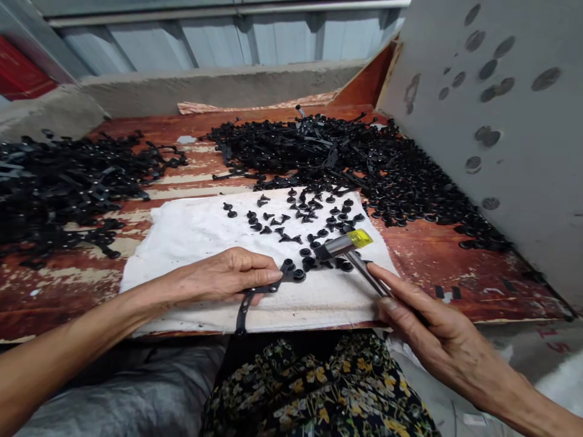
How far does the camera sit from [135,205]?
0.374 meters

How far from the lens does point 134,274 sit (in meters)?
0.246

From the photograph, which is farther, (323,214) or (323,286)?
(323,214)

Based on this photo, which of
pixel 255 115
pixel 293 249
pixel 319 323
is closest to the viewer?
pixel 319 323

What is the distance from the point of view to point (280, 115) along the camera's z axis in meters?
0.608

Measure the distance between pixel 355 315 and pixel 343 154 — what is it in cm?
36.0

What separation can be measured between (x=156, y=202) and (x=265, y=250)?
278 mm

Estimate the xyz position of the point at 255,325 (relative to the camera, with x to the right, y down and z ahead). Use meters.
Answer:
(-0.042, 0.165, 0.217)

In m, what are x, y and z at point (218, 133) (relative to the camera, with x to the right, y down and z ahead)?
(-0.196, -0.304, 0.514)

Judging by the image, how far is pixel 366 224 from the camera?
0.284 metres

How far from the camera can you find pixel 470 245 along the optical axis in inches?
10.65

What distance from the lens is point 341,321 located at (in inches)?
8.45

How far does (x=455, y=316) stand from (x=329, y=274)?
122 millimetres

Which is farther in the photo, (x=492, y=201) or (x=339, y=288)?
(x=492, y=201)

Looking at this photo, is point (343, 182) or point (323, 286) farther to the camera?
point (343, 182)

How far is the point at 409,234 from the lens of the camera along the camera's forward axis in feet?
0.959

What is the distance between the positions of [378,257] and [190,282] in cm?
22.5

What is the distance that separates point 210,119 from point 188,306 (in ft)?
2.331

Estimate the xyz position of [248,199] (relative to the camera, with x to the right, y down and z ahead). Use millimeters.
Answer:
(-76, -45, 335)

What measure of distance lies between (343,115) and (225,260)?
0.651 metres

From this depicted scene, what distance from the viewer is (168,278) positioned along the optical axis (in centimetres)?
16.4

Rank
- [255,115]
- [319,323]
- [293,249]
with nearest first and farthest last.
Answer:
[319,323] < [293,249] < [255,115]

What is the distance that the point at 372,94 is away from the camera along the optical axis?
0.608 metres
